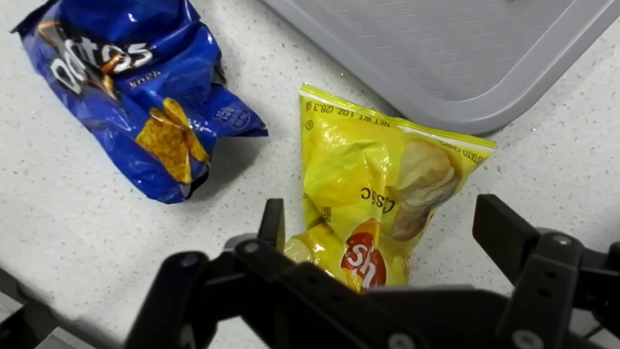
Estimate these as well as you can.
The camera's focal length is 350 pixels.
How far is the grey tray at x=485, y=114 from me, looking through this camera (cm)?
approximately 22.8 cm

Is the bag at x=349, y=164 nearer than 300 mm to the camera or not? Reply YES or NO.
YES

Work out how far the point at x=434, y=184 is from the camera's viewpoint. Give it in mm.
approximately 215 mm

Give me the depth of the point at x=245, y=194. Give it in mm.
approximately 264 mm

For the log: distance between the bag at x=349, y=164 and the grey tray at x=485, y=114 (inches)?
approximately 3.8 in

